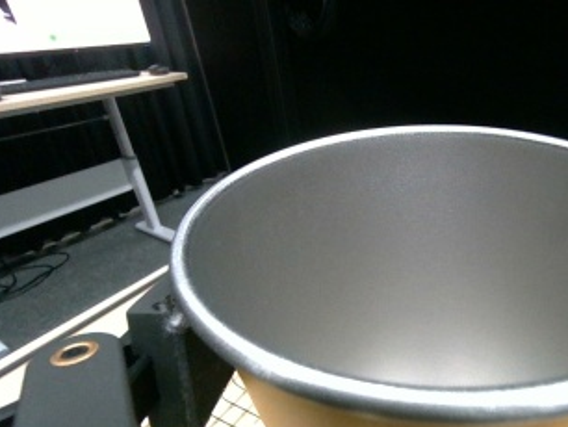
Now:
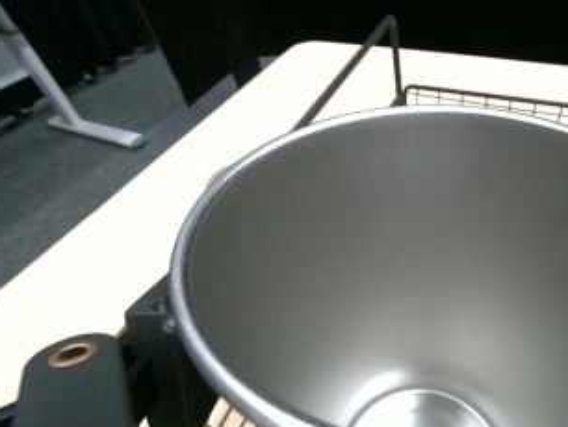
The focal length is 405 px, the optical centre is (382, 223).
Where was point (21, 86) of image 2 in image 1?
[125, 196]
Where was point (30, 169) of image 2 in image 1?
[110, 262]
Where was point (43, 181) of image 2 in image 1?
[116, 272]
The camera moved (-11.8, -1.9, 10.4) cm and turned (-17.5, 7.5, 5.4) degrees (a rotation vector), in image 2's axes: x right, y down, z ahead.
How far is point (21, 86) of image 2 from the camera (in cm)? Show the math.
In image 1: (125, 196)
Lens distortion: small
Corrected for the turn = (125, 196) rotated by (17.5, -7.5, -5.4) degrees = (14, 87)
Parallax in x = 14 - 21 = -7 px, too small to triangulate
Depth by eye ≈ 176.6 cm
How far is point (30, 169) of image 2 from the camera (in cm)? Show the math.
In image 1: (110, 262)
Lens distortion: small
Corrected for the turn = (110, 262) rotated by (17.5, -7.5, -5.4) degrees = (22, 166)
Parallax in x = 22 - 30 = -8 px, too small to triangulate
Depth by eye ≈ 148.1 cm
